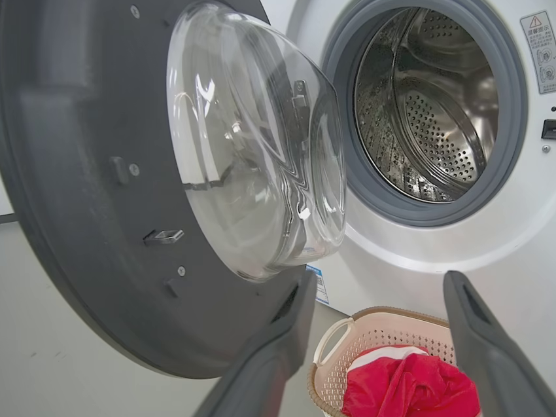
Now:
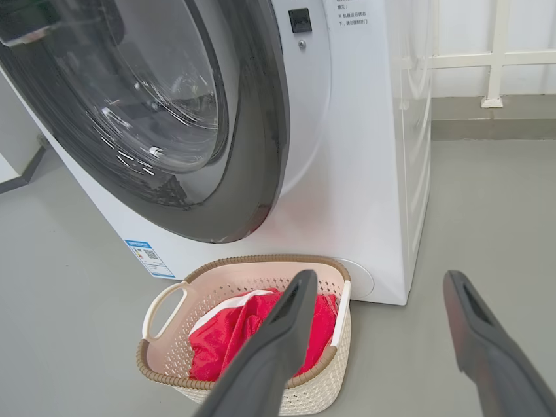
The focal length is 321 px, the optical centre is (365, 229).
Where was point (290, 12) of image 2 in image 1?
[546, 120]
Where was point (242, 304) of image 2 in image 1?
[400, 357]
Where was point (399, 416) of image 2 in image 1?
out of view
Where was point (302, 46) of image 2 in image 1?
[546, 150]
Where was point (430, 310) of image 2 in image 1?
out of view
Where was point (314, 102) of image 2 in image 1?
[536, 197]
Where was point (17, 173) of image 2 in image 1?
[213, 175]
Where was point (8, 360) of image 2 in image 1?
hidden
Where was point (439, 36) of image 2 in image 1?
out of view
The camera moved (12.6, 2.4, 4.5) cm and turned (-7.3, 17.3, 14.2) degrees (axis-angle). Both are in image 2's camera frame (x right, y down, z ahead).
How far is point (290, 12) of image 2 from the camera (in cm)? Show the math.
Match in image 1: (546, 120)
Lens distortion: small
With the camera's turn undone = (546, 120) rotated by (7.3, -17.3, -14.2) degrees = (407, 58)
Parallax in x = 407 - 290 = 117 px
Pixels from centre = 407 - 365 = 42 px
Depth = (focal length × move right - pixels from centre × move ahead) / parallax = (321 × 12.6 - 42 × 4.5) / 117 = (4044.6 - 189) / 117 = 3855.6 / 117 = 33.0 cm
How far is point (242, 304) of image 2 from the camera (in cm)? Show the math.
Match in image 1: (400, 357)
Lens distortion: small
With the camera's turn undone = (400, 357) rotated by (7.3, -17.3, -14.2) degrees = (328, 312)
Parallax in x = 328 - 242 = 86 px
Pixels from centre = 328 - 365 = -37 px
Depth = (focal length × move right - pixels from centre × move ahead) / parallax = (321 × 12.6 - (-37) × 4.5) / 86 = (4044.6 - (-166.5)) / 86 = 4211.1 / 86 = 49.0 cm
